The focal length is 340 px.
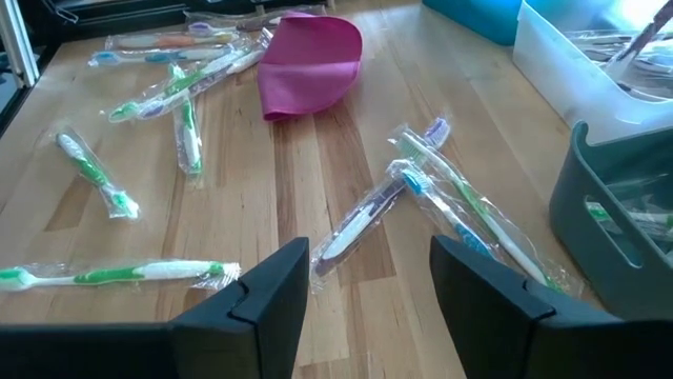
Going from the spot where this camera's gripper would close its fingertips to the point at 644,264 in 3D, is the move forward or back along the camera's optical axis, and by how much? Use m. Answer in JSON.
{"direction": "forward", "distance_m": 0.069}

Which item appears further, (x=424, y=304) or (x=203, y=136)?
(x=203, y=136)

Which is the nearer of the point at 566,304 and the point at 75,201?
the point at 566,304

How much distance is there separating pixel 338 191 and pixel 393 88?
152 millimetres

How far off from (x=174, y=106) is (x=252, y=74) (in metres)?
0.100

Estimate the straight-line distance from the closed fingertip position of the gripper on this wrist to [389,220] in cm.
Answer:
17.5

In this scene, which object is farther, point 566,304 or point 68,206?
point 68,206

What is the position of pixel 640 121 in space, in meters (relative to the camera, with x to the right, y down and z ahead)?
(0.226, -0.051, 0.257)

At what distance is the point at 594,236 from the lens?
0.697 ft

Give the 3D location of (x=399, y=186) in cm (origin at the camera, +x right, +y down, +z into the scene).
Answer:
(4.8, -0.2, 29.6)

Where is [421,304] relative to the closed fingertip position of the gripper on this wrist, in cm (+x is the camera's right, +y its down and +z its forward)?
(4.4, 6.3, 13.0)

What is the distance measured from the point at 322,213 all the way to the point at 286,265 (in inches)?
8.28

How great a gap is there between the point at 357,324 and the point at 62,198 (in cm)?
30.3

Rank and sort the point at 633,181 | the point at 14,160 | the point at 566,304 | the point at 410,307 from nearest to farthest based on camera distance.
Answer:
the point at 566,304, the point at 410,307, the point at 633,181, the point at 14,160

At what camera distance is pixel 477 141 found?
32.6cm

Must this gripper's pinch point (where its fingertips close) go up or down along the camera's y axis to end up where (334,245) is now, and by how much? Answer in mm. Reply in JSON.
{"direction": "down", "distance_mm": 26}

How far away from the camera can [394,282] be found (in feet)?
0.820

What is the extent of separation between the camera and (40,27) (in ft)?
1.589

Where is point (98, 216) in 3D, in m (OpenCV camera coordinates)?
(-0.222, 0.025, 0.306)

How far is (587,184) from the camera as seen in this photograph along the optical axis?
0.681ft

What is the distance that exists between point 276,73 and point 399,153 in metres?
0.169

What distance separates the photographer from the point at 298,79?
37.1 centimetres

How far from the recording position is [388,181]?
0.302 m

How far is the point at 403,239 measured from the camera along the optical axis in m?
0.270

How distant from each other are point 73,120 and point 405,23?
43.1 cm

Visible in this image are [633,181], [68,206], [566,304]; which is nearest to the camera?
[566,304]

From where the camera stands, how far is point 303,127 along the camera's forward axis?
355 mm
